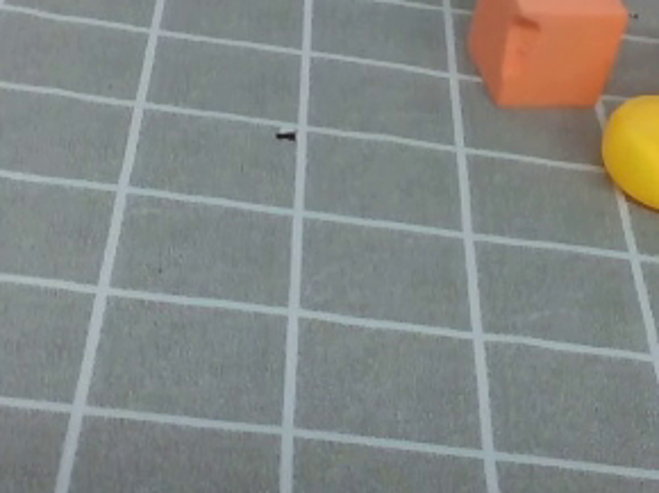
### From this vantage point, how far off is the surface at [5, 182]? Answer in a sentence.
The surface at [5, 182] appears at a camera distance of 387mm.

### which is deeper the surface at [323, 19] or the surface at [385, 212]
Answer in a sentence.
Between the surface at [323, 19] and the surface at [385, 212], the greater distance from the camera belongs to the surface at [323, 19].

### Straight-line distance, the surface at [564, 278] to the surface at [335, 353]? Answer in a sentence.
Measured point to point, the surface at [564, 278] and the surface at [335, 353] are 78mm apart.

### Which sits in front relative to the camera, the surface at [335, 353] or the surface at [210, 3]? Answer in a sentence.
Weighing the surface at [335, 353] against the surface at [210, 3] for camera distance, the nearer is the surface at [335, 353].

### how far apart the surface at [385, 212] and the surface at [323, 19]
Answer in a sentence.
The real-world distance between the surface at [385, 212] and the surface at [323, 19] is approximately 101mm.

